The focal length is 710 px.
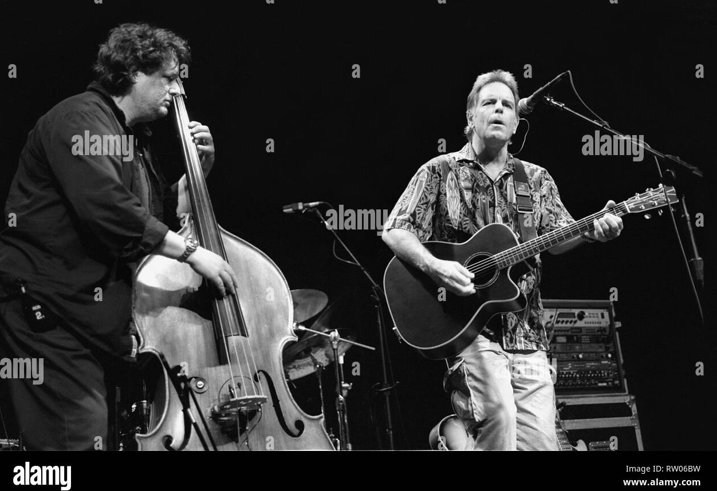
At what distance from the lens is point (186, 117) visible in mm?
2777

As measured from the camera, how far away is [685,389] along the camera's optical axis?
11.4 ft

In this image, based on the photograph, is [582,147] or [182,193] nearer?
[182,193]

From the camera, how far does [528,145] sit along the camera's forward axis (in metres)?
3.40

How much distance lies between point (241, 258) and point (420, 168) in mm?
957

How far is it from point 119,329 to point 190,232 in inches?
17.1

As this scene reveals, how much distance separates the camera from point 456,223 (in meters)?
3.09

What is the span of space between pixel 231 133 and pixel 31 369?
1.32 m

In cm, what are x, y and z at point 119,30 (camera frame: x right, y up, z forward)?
(-95, 86, 283)

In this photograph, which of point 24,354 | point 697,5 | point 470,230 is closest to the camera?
point 24,354

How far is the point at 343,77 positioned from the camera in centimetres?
331

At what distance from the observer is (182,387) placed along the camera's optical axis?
8.00 ft

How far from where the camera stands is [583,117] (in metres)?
3.34

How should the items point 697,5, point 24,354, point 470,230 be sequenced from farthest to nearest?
point 697,5, point 470,230, point 24,354

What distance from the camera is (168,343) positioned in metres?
2.46

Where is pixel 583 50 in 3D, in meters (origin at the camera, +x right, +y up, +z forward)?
(1.11, 0.96, 3.50)

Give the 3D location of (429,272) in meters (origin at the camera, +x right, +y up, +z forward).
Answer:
(0.30, -0.12, 3.01)

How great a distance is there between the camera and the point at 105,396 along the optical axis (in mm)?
2452

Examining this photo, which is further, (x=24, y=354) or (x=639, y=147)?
(x=639, y=147)

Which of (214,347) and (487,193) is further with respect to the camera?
(487,193)

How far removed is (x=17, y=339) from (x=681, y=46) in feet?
10.8

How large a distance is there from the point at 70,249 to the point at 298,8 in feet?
5.14
